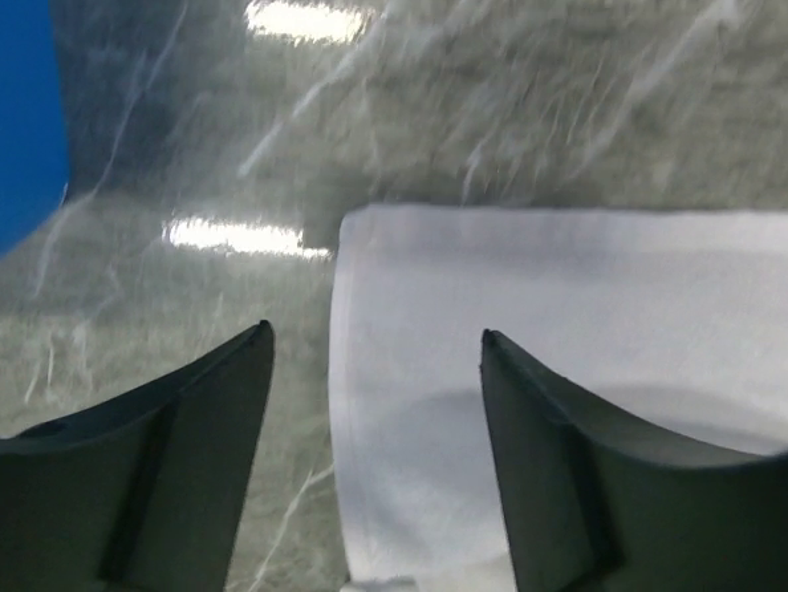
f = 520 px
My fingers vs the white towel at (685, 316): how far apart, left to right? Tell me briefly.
I'd say 125 mm right.
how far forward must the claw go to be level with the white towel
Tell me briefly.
Estimated 43 mm.
